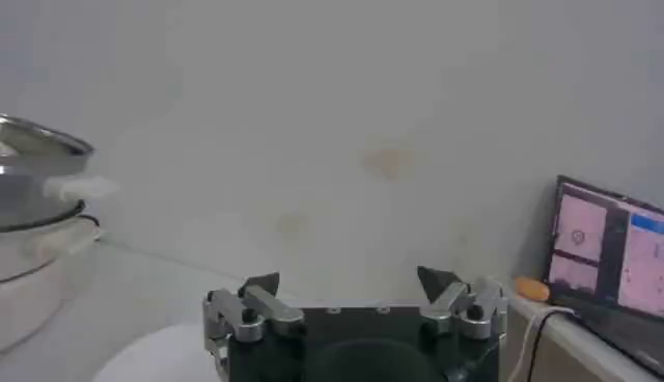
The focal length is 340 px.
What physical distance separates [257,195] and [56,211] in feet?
1.127

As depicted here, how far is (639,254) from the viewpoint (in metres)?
0.707

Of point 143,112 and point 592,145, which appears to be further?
point 592,145

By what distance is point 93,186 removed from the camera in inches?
14.28

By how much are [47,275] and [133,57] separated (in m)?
0.427

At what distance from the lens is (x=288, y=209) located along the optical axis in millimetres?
676

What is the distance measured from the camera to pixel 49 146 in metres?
0.471

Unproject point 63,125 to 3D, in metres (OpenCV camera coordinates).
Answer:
(-0.514, -0.134, 0.634)

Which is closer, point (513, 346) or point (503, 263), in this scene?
point (513, 346)

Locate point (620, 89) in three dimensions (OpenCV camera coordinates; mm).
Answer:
(590, -218, 688)

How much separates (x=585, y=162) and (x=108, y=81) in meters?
0.974

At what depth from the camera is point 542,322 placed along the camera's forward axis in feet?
1.766

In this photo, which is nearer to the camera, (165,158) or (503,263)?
(165,158)

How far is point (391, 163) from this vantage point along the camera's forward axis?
676 mm

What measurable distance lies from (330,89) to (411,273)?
1.354 feet

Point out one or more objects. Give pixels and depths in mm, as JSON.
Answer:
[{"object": "laptop", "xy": [607, 250], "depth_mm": 695}]

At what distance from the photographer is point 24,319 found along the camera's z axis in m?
0.370

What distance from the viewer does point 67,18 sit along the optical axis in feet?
2.001
